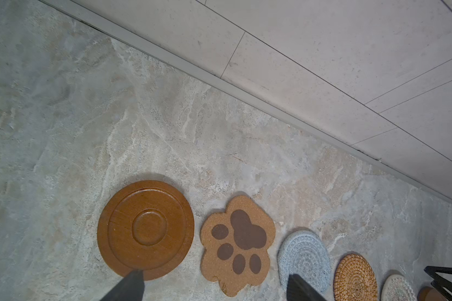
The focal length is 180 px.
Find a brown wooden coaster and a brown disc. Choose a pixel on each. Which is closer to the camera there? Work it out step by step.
Brown wooden coaster: pixel (238, 232), depth ≈ 26.5 cm
Brown disc: pixel (145, 229), depth ≈ 22.3 cm
Comparison: 22.3 < 26.5
Answer: brown disc
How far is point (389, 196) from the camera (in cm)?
41.8
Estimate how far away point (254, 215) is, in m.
0.279
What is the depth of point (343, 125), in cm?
38.0
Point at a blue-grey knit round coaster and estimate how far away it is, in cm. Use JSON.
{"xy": [303, 258], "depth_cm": 29.8}
